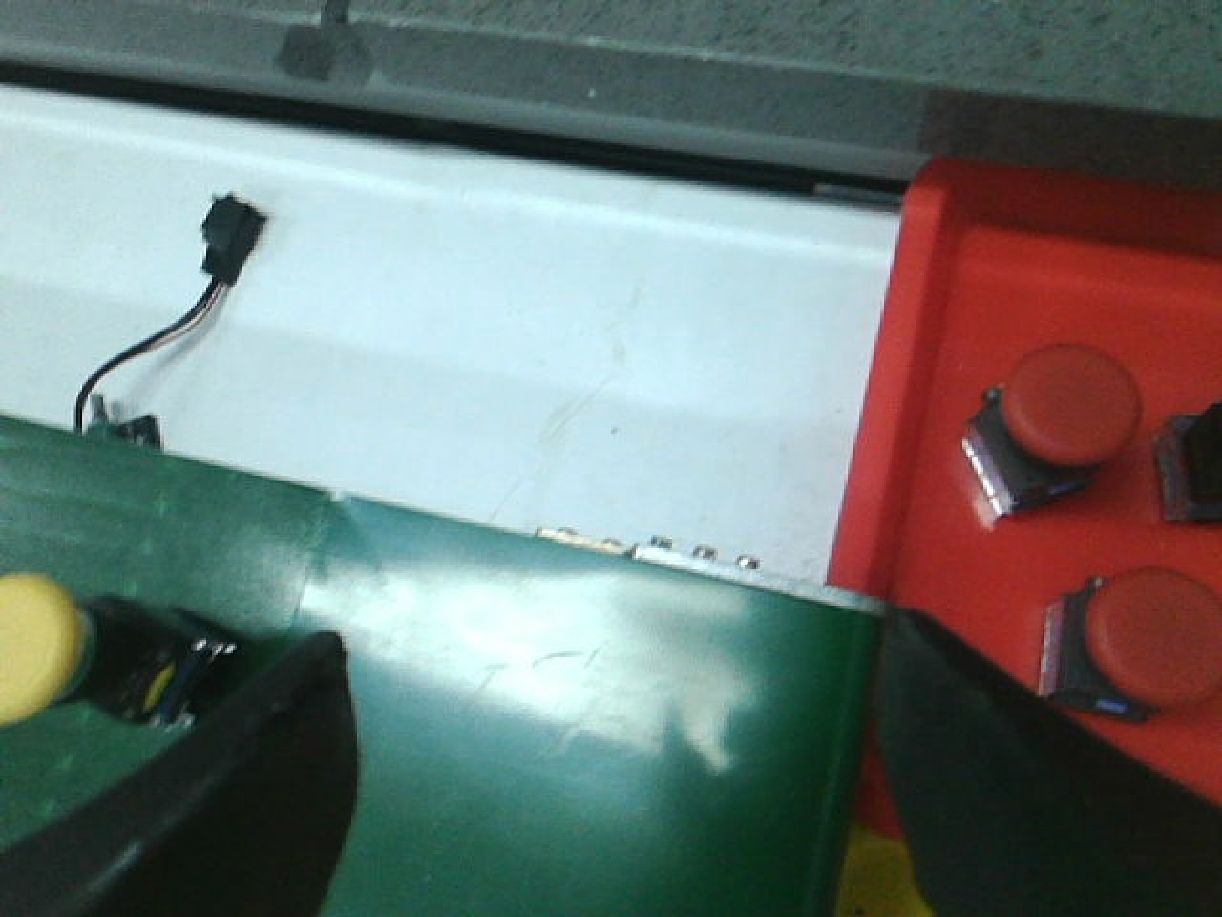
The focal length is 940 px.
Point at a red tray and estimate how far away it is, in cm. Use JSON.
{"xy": [1016, 258], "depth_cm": 36.9}
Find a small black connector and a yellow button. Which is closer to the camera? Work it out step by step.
Small black connector: at (231, 228), depth ≈ 42.5 cm
Yellow button: at (41, 616), depth ≈ 27.1 cm
Compare the depths: 27.1 < 42.5
Answer: yellow button
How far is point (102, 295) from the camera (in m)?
0.440
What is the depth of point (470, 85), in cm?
36.4
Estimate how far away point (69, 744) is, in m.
0.304
